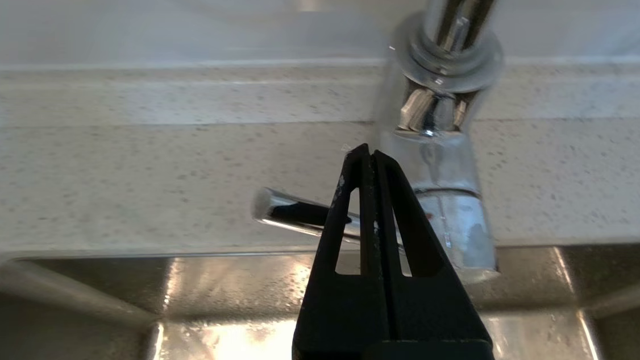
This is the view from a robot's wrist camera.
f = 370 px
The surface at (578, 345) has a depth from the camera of 13.5 in.
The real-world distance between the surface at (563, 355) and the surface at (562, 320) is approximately 1.4 in.
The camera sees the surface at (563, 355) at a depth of 13.4 in.
